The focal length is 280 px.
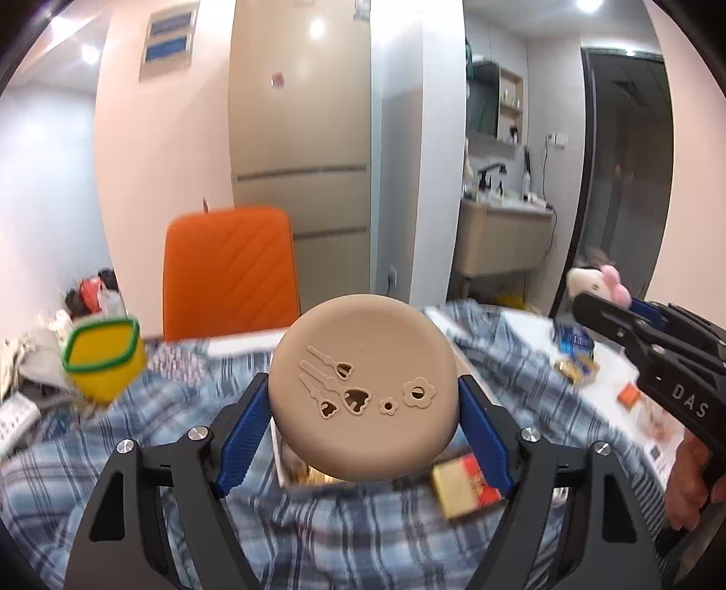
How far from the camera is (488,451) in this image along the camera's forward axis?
76 millimetres

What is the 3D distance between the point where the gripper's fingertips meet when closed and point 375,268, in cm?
166.9

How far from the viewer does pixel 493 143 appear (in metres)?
1.550

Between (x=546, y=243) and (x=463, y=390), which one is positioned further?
(x=546, y=243)

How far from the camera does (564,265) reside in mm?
1581

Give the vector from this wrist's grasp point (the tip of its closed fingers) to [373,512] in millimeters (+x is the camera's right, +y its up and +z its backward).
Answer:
(10, -149, -65)

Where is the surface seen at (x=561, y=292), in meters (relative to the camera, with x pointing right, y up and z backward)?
(1.483, 0.081, -1.685)

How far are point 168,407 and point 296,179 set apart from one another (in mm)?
857

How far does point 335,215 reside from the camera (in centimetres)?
101.6

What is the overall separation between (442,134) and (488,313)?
958 mm

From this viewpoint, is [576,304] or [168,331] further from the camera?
[168,331]

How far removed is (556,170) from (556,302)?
0.973 m

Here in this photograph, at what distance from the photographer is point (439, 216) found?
4.059ft

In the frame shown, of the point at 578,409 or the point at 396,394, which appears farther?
the point at 578,409

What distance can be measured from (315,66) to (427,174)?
2.186 ft

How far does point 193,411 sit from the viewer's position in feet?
0.912

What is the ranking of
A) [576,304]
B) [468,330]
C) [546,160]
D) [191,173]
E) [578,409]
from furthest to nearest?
[546,160]
[191,173]
[468,330]
[578,409]
[576,304]

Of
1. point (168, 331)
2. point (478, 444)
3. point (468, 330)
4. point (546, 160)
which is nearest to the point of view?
point (478, 444)

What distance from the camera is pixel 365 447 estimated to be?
9.2 centimetres

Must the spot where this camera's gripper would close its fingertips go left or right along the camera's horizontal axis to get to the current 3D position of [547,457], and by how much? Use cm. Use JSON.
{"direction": "right", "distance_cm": 5.4}

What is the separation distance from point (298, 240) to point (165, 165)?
3.028 feet

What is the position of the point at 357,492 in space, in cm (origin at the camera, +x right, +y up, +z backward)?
(-0.4, -17.9, -21.9)

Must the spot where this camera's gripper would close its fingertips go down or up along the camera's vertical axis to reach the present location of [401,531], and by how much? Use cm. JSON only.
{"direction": "down", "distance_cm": 17.2}

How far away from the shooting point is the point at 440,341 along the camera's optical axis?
0.117m

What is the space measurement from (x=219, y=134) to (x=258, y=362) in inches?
51.55

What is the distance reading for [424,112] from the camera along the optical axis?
3.186 feet

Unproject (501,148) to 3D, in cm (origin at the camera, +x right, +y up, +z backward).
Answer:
(99.9, 110.2, -158.7)
